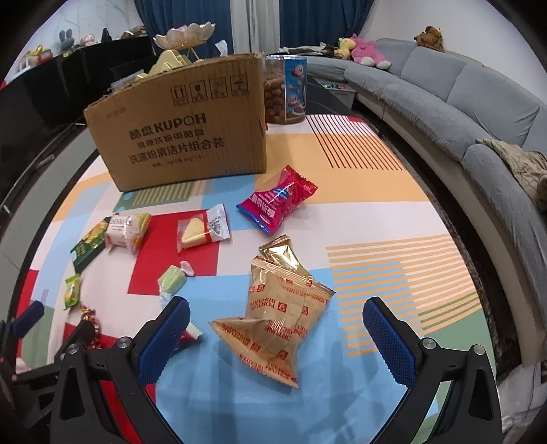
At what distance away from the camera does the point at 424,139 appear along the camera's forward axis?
732mm

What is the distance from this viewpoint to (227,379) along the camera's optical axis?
124 mm

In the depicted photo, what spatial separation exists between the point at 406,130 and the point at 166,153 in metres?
1.13

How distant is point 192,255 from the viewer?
0.19m

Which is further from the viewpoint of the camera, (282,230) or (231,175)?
(231,175)

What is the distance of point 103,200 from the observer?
26.1 cm

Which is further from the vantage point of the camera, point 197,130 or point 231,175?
point 231,175

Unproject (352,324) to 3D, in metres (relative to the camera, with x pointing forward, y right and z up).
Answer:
(0.148, 0.060, -0.070)

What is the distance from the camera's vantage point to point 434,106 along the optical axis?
0.60m

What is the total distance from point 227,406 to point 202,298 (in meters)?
0.09

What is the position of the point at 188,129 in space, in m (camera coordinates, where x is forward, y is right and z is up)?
(0.201, -0.099, 0.119)

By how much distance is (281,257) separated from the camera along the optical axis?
17.5 cm

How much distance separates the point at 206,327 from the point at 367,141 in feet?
1.25

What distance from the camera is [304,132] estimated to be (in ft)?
1.15

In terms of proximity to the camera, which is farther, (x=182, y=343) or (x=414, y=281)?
(x=414, y=281)

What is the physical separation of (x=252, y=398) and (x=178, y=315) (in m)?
0.08

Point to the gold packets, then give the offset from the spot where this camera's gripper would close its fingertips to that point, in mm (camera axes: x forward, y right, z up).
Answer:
[277,318], offset (-12, -1, -12)

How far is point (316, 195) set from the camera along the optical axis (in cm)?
24.0
